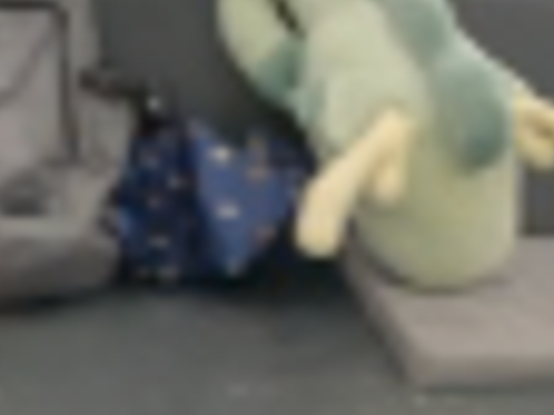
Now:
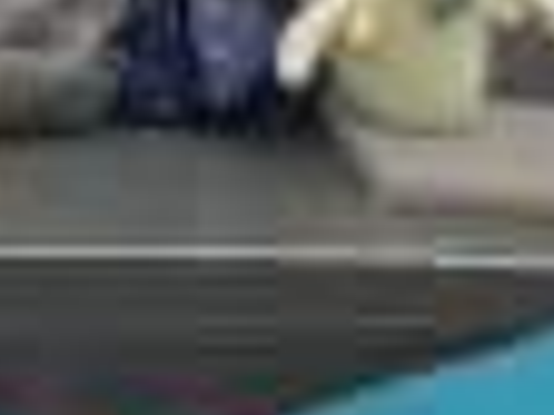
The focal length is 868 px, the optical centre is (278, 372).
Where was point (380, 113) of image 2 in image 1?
[408, 272]
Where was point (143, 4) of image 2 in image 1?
[144, 160]
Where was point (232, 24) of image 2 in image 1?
[242, 179]
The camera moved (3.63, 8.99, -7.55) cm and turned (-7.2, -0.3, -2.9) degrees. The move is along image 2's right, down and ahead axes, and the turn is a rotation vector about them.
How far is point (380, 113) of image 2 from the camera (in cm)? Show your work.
In image 1: (408, 272)
Lens distortion: too large to triangulate
Depth ≈ 102.8 cm
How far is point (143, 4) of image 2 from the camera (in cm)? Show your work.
In image 1: (144, 160)
Lens distortion: too large to triangulate
Depth ≈ 105.5 cm
